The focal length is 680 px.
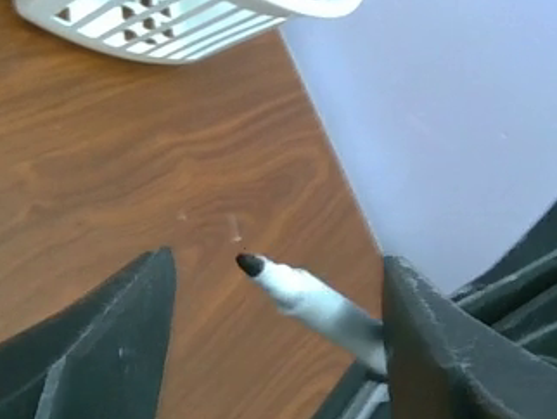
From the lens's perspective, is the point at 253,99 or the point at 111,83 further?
the point at 253,99

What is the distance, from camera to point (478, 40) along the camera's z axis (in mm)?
714

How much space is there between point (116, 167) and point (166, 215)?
5.5cm

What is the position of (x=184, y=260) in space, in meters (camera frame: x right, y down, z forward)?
(-0.072, 0.039, 0.530)

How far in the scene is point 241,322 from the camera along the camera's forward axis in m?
0.56

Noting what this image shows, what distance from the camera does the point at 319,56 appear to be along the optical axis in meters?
0.81

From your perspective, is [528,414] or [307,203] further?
[307,203]

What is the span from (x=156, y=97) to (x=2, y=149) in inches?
6.21

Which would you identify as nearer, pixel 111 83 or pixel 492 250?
pixel 111 83

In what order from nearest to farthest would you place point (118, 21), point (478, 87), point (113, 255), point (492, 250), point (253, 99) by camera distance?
point (113, 255)
point (118, 21)
point (253, 99)
point (478, 87)
point (492, 250)

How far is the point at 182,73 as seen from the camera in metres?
0.60

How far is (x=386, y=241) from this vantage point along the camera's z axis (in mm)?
844

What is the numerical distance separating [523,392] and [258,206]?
55.2 cm

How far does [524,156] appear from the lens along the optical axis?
28.65 inches

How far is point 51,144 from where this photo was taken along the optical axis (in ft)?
1.51

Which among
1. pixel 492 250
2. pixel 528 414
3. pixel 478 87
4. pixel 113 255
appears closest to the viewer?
pixel 528 414

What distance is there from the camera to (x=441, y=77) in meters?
0.75

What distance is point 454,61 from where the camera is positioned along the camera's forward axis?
73.4 centimetres

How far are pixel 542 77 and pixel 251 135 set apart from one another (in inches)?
12.39

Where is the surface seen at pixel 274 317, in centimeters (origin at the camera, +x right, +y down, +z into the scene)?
(-0.3, 9.3, 59.8)

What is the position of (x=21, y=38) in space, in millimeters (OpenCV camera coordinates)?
(-177, -118, 465)

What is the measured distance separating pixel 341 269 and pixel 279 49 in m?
0.25

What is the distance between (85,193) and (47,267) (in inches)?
2.49
